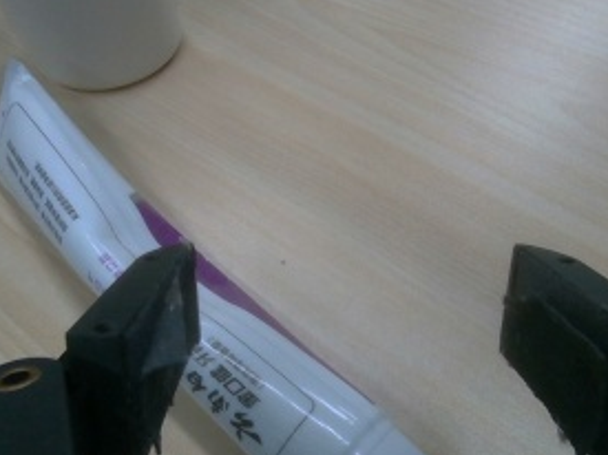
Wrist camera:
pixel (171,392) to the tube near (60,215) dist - 3.3 in
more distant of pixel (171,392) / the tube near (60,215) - The tube near (60,215)
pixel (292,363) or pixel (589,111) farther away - Pixel (589,111)
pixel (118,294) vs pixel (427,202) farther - Pixel (427,202)
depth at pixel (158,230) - 6.0 in
